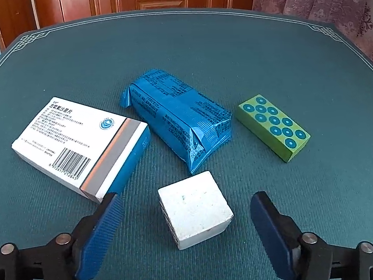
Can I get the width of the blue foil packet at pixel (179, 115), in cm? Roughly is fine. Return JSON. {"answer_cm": 5}
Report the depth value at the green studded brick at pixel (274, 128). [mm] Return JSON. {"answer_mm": 157}
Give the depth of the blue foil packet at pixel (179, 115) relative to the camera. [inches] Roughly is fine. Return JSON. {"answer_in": 6}
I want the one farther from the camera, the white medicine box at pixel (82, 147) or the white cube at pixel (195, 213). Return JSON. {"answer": "white medicine box"}
